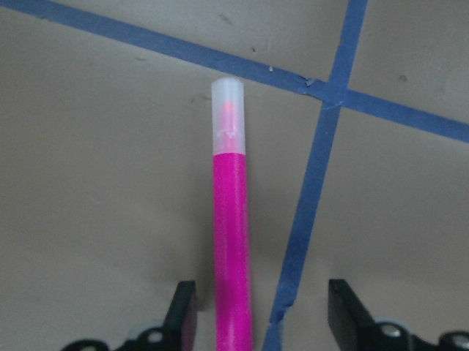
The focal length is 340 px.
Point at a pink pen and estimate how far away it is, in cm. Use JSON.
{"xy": [230, 183], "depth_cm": 15.4}
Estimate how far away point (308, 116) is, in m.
0.171
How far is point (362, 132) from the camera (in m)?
0.172
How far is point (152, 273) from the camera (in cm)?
15.7
